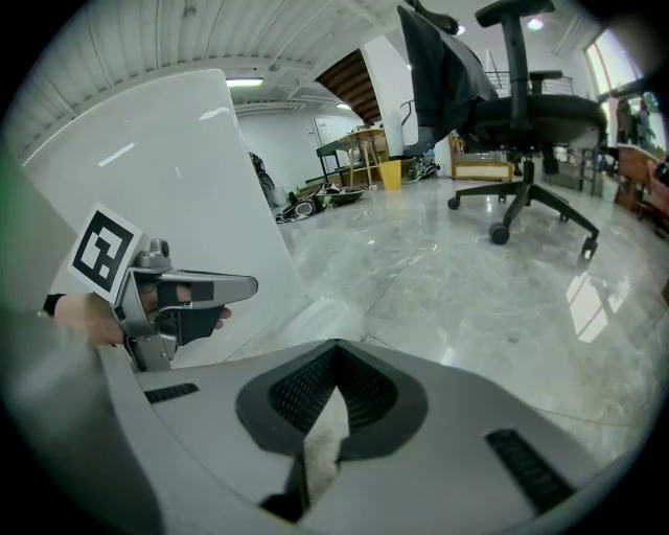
Checking pixel 199,226 against pixel 427,259, the farther from the camera turns out to be pixel 427,259.
The camera is separated from pixel 339,183 by 320.8 cm.
Of the two, pixel 286,230 and pixel 206,196, the farther is pixel 286,230.
Depth-wise, of pixel 391,150 and pixel 260,285, the nearer is pixel 260,285.
